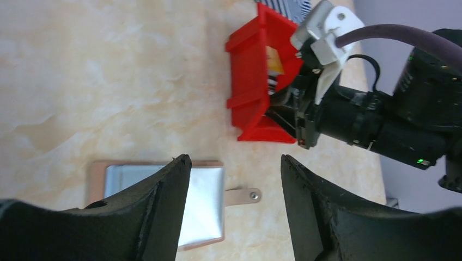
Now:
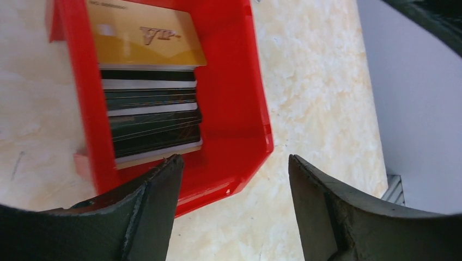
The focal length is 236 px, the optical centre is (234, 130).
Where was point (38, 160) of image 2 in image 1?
[215, 99]
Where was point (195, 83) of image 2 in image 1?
[277, 83]
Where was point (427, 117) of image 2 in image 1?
hidden
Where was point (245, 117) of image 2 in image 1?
hidden
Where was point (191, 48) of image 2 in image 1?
[278, 65]
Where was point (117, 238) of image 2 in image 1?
on the gripper
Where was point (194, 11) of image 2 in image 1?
[281, 49]
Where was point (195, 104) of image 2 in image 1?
hidden
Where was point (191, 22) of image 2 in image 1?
[278, 54]
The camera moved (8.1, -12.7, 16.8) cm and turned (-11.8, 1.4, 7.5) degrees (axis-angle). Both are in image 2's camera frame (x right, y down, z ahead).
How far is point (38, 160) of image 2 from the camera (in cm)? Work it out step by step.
Same point in image 1: (215, 99)
Lens distortion: small
Corrected for the turn = (215, 99) rotated by (11.8, -1.4, -7.5) degrees = (201, 51)
Parallax in x = 201 − 38 = 163 px
Pixels from centre = 201 − 234 = -33 px
Depth = (focal length × move right − pixels from centre × move ahead) ÷ parallax = (236 × 8.1 − (-33) × 16.8) ÷ 163 = (1911.6 − (-554.4)) ÷ 163 = 2466 ÷ 163 = 15.1 cm
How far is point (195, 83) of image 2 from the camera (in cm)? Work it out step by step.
Same point in image 1: (277, 83)
Lens distortion: small
Corrected for the turn = (277, 83) rotated by (11.8, -1.4, -7.5) degrees = (264, 25)
Parallax in x = 264 − 195 = 69 px
Pixels from centre = 264 − 234 = 30 px
Depth = (focal length × move right − pixels from centre × move ahead) ÷ parallax = (236 × 8.1 − 30 × 16.8) ÷ 69 = (1911.6 − 504) ÷ 69 = 1407.6 ÷ 69 = 20.4 cm
